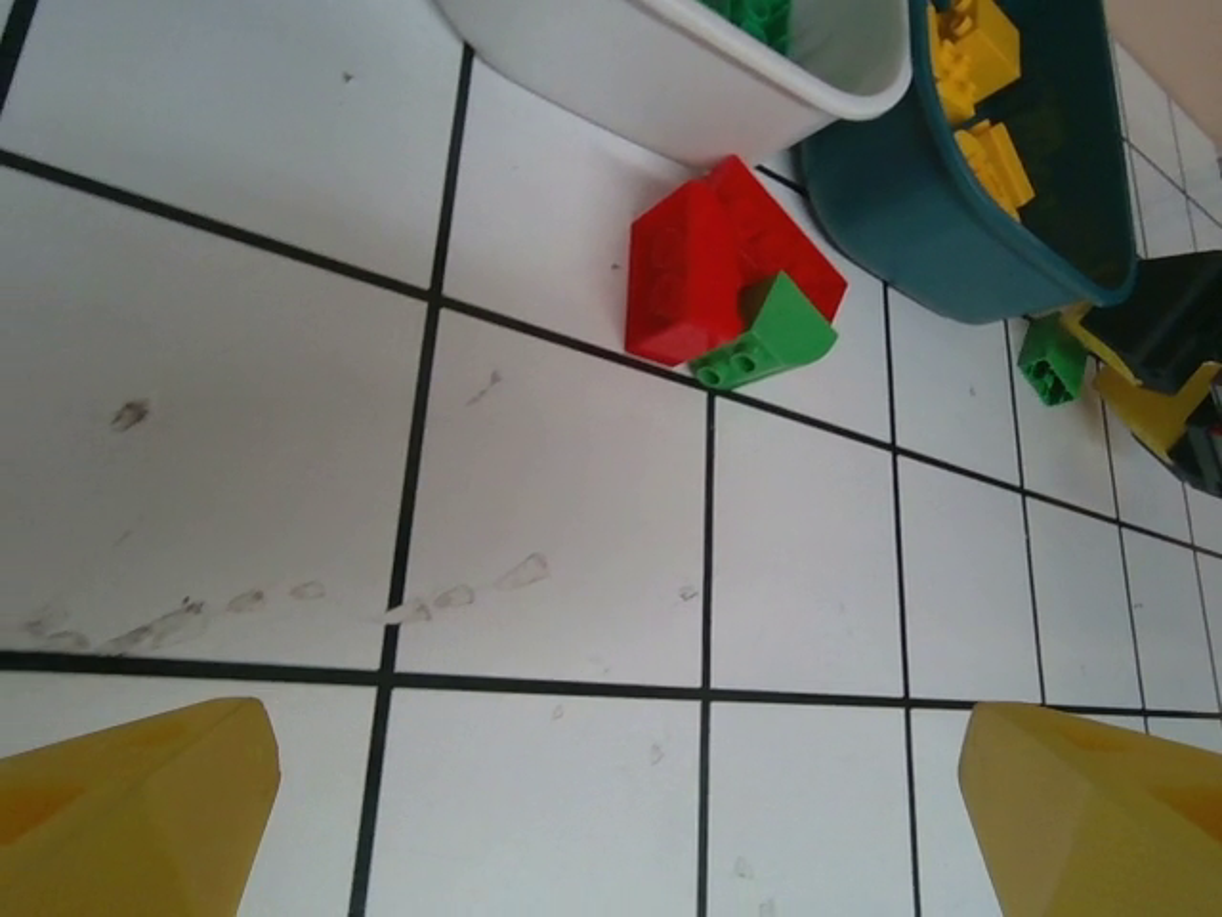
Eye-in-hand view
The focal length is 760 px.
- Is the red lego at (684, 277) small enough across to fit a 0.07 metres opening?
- yes
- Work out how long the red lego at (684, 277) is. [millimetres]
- around 54 millimetres
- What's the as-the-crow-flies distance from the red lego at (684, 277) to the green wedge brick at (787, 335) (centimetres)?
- around 4.0 centimetres
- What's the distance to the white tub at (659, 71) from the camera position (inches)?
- around 8.5 inches
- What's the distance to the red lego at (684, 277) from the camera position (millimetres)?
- around 222 millimetres
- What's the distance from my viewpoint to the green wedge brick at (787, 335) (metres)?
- around 0.238 metres
